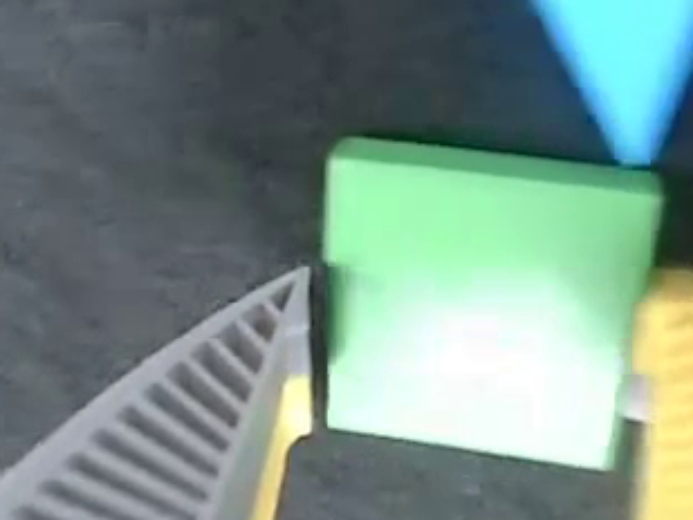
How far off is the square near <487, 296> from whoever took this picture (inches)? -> About 4.7 inches
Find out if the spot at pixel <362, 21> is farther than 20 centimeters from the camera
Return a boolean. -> False
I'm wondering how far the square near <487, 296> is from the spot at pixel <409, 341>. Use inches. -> About 0.5 inches
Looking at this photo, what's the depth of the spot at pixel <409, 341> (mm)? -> About 125 millimeters
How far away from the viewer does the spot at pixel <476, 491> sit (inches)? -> About 5.4 inches
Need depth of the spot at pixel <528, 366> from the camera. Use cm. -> About 12.3 centimeters
